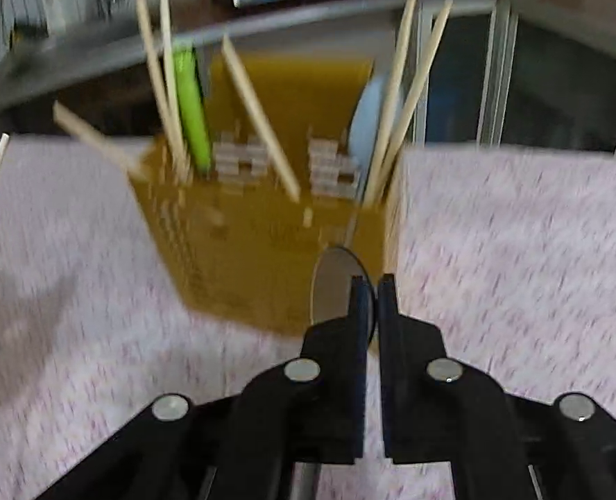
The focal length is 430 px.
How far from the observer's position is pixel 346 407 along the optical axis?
79 millimetres

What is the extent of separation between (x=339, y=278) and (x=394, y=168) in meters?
0.108

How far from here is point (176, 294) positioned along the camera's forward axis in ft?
1.098

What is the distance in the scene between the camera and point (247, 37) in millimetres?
932

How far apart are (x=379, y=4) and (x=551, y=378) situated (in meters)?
0.982

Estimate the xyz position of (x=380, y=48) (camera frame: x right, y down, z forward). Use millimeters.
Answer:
(199, -572, 1112)

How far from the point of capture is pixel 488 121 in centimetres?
135.5

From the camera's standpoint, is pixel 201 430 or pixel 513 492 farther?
pixel 201 430

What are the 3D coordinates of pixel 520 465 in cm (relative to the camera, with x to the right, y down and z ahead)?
(3.1, 3.6, 5.5)

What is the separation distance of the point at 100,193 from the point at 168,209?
0.817 ft

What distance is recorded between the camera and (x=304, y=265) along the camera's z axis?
23.8 centimetres

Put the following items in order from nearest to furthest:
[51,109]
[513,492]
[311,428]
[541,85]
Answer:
1. [513,492]
2. [311,428]
3. [51,109]
4. [541,85]

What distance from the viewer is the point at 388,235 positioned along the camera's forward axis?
22.2 cm

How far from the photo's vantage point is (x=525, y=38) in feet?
3.471

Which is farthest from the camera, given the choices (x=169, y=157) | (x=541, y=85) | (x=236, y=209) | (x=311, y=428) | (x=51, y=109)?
(x=541, y=85)

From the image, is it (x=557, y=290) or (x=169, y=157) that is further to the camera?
(x=557, y=290)

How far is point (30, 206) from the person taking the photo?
0.431 m

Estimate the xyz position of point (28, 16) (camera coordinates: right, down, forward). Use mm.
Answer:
(-989, -708, 1055)

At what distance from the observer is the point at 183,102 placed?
0.264m

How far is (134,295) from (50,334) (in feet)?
0.281

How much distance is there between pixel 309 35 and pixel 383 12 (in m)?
0.230

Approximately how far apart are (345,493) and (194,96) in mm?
264

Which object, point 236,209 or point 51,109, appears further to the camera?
point 51,109
